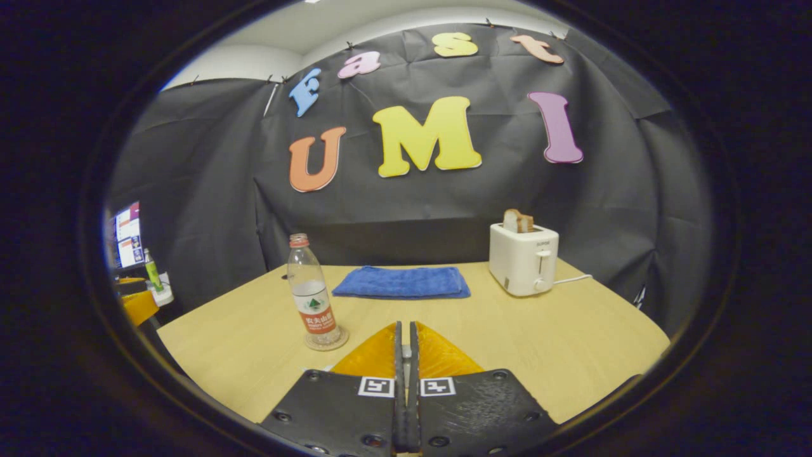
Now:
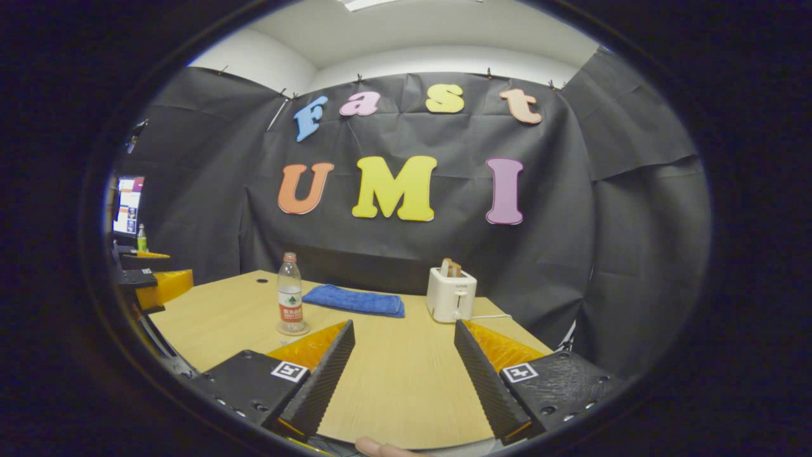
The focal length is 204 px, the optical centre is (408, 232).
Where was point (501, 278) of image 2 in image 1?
[570, 231]
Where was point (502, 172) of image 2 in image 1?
[548, 105]
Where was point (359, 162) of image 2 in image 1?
[375, 117]
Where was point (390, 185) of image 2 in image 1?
[419, 133]
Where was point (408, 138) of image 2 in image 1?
[427, 83]
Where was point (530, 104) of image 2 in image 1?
[545, 47]
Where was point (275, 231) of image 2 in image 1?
[294, 216]
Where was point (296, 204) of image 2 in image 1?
[311, 180]
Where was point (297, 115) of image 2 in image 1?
[292, 93]
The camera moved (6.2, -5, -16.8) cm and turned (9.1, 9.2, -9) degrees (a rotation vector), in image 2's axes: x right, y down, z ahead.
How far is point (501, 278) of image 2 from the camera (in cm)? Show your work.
In image 1: (570, 231)
Lens distortion: too large to triangulate
Depth ≈ 76.9 cm
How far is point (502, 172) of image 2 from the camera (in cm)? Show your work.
In image 1: (548, 105)
Lens distortion: too large to triangulate
Depth ≈ 73.2 cm
